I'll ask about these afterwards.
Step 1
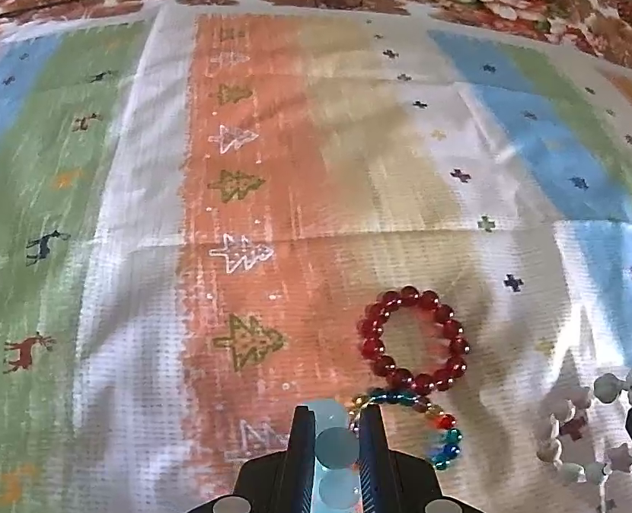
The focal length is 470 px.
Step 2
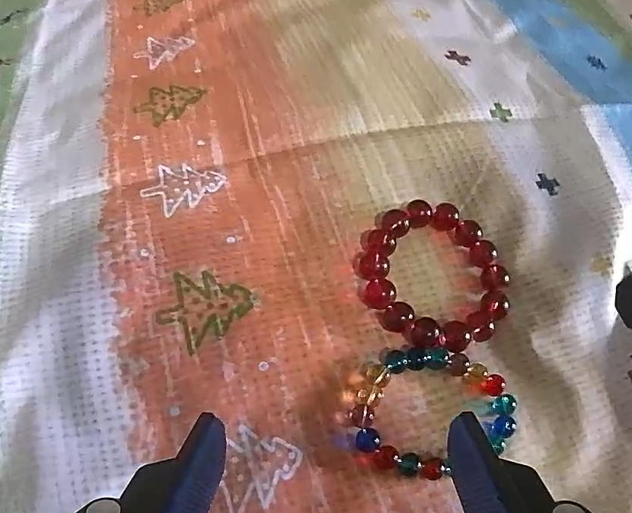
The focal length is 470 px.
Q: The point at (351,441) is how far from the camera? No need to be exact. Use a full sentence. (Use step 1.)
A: The point at (351,441) appears at a camera distance of 113 mm.
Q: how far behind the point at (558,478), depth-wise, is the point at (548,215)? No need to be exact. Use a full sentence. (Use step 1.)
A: The point at (548,215) is more remote from the camera than the point at (558,478) by 145 mm.
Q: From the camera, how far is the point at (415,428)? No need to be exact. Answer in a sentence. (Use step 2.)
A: The camera's distance to the point at (415,428) comes out to 171 mm.
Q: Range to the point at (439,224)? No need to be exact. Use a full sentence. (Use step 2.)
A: The picture puts the point at (439,224) at a depth of 218 mm.
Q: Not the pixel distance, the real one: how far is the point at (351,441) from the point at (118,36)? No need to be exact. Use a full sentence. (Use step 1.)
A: From the point at (351,441) to the point at (118,36) it is 578 mm.
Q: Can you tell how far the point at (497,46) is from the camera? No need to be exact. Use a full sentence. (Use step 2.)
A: The distance between the lens and the point at (497,46) is 312 mm.
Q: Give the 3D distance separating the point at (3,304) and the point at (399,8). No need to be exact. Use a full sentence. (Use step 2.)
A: The point at (3,304) and the point at (399,8) are 333 mm apart.
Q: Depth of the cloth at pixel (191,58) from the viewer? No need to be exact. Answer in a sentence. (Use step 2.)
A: The camera's distance to the cloth at pixel (191,58) comes out to 282 mm.
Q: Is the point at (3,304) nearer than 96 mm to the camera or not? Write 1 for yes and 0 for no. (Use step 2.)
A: 0
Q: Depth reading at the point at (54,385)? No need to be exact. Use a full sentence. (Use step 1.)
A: The camera sees the point at (54,385) at a depth of 233 mm.
